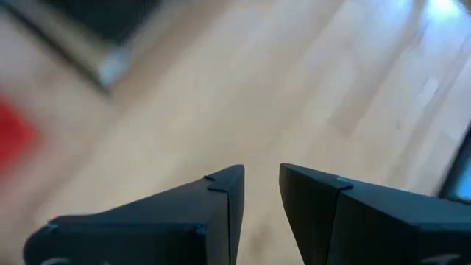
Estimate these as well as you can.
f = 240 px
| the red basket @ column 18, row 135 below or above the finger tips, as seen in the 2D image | above |
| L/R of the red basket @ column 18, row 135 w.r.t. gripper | left |
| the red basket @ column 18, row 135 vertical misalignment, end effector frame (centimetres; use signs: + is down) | 4.5 |
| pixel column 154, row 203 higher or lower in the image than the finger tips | lower |
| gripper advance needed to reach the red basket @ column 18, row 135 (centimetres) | 18.0 |
